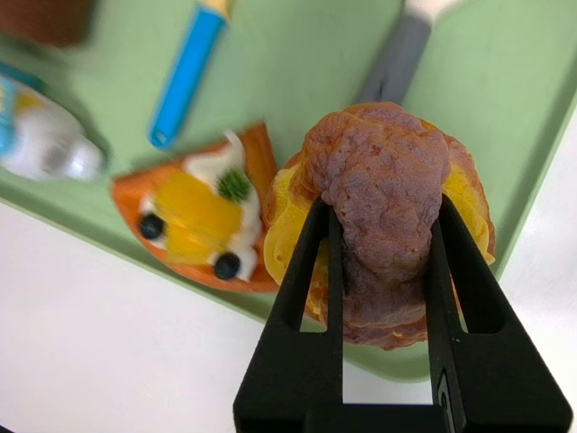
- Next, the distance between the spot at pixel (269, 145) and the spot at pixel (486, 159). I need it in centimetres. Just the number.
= 11.0
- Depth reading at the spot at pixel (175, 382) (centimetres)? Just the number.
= 24.6
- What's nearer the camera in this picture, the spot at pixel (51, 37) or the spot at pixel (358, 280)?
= spot at pixel (358, 280)
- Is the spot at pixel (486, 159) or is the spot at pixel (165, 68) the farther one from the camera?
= spot at pixel (165, 68)
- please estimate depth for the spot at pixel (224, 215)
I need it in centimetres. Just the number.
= 18.9
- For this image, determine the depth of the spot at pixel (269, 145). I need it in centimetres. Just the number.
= 21.3
